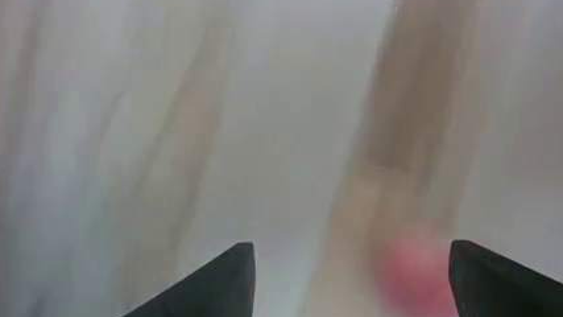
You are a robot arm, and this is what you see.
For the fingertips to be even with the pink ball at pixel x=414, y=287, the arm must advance 3 cm.
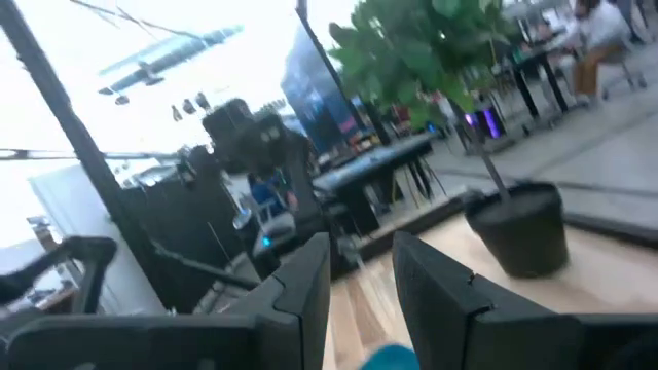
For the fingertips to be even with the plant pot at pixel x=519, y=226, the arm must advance 27 cm.
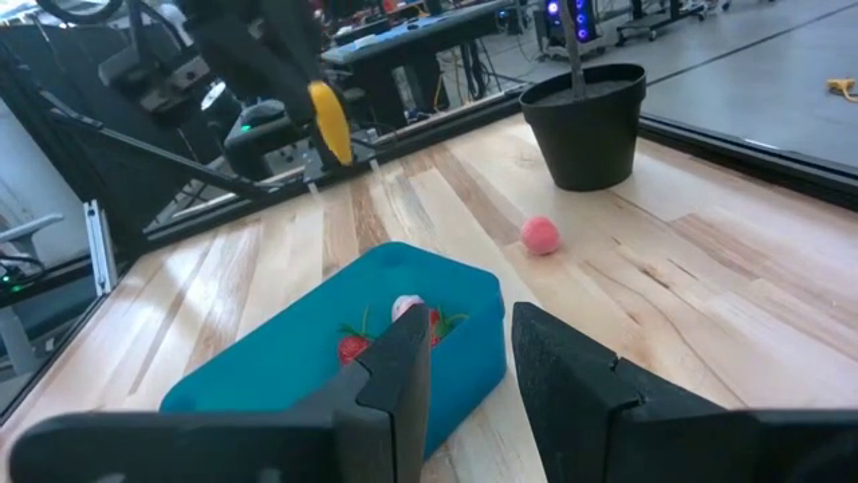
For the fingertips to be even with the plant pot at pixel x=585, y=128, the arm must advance 32 cm.
